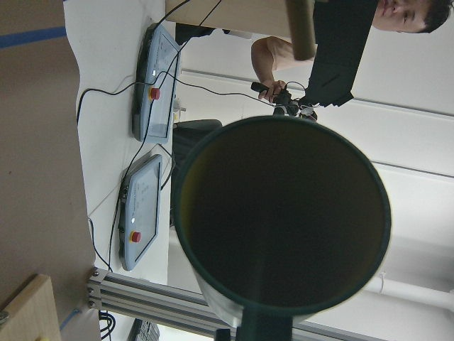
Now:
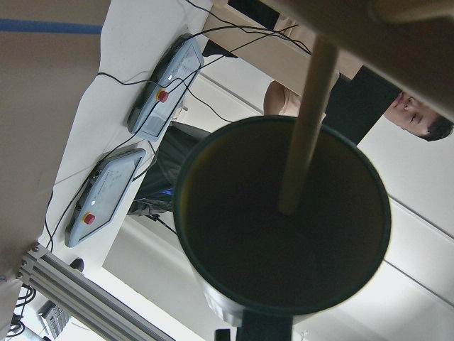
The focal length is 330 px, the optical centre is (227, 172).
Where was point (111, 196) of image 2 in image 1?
[147, 209]
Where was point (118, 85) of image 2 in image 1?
[109, 97]
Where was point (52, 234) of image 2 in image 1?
[108, 263]
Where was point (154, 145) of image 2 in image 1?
[167, 148]
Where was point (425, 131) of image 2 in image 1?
[422, 25]
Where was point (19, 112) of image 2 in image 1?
[22, 138]
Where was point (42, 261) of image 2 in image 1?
[106, 282]
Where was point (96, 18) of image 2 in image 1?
[55, 20]
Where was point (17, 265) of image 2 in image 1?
[85, 294]
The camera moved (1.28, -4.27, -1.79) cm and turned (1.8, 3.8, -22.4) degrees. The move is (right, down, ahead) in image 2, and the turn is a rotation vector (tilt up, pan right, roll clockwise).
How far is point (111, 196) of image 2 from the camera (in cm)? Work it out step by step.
Match in image 1: (147, 209)
Lens distortion: small
Corrected for the turn = (147, 209) rotated by (-1.8, -3.8, 22.4) degrees = (113, 182)
Disparity in y = 182 − 196 = -14 px
Pixels from centre = 182 − 172 = 10 px
Depth = (focal length × move down − pixels from centre × move ahead) / disparity = (330 × (-4.27) − 10 × (-1.79)) / (-14) = (-1409.1 − (-17.9)) / (-14) = -1391.2 / (-14) = 99.4 cm
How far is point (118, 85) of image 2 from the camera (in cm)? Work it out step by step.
Match in image 1: (109, 97)
Lens distortion: small
Corrected for the turn = (109, 97) rotated by (-1.8, -3.8, 22.4) degrees = (122, 62)
Disparity in y = 62 − 85 = -23 px
Pixels from centre = 62 − 172 = -110 px
Depth = (focal length × move down − pixels from centre × move ahead) / disparity = (330 × (-4.27) − (-110) × (-1.79)) / (-23) = (-1409.1 − 196.9) / (-23) = -1606 / (-23) = 69.8 cm
